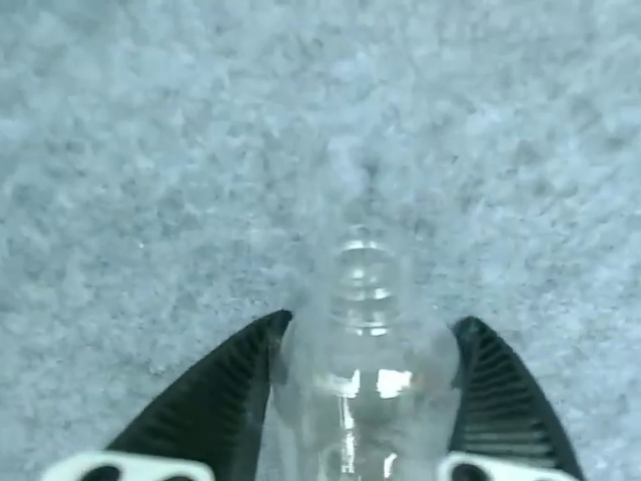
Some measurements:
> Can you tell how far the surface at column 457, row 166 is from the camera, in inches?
I'd say 3.9 in.
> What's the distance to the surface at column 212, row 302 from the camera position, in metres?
0.117 m, roughly.
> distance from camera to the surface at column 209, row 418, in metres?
Somewhere near 0.085 m.
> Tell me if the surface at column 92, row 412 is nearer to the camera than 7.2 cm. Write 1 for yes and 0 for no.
0
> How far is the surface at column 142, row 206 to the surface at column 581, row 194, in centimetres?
~10.0 cm
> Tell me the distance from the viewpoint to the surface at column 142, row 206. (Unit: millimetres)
Around 106 mm.
